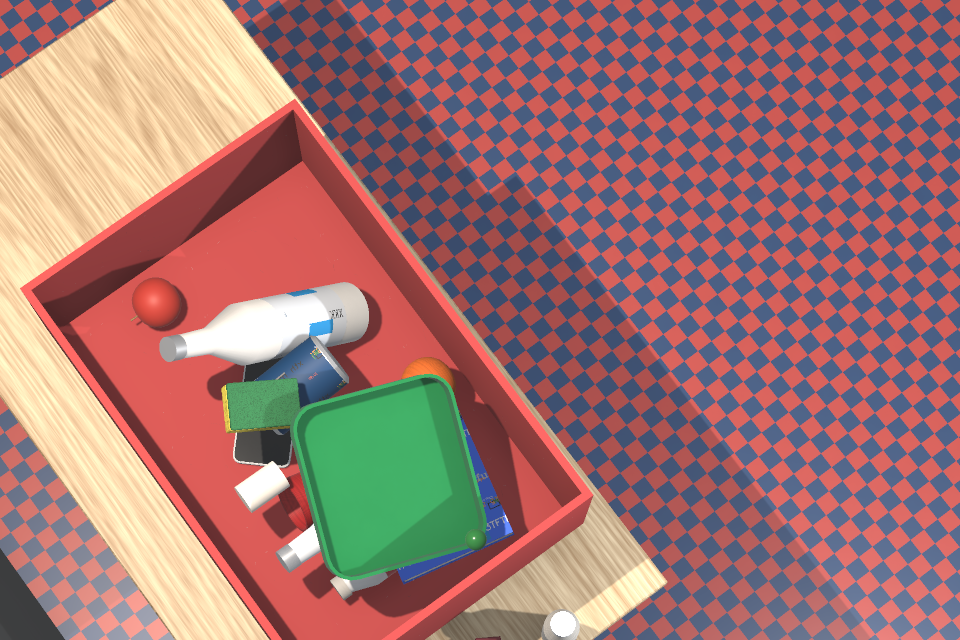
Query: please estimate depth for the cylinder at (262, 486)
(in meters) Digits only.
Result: 3.08
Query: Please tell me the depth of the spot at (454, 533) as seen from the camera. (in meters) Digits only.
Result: 3.10
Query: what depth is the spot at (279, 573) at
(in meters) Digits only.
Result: 3.21
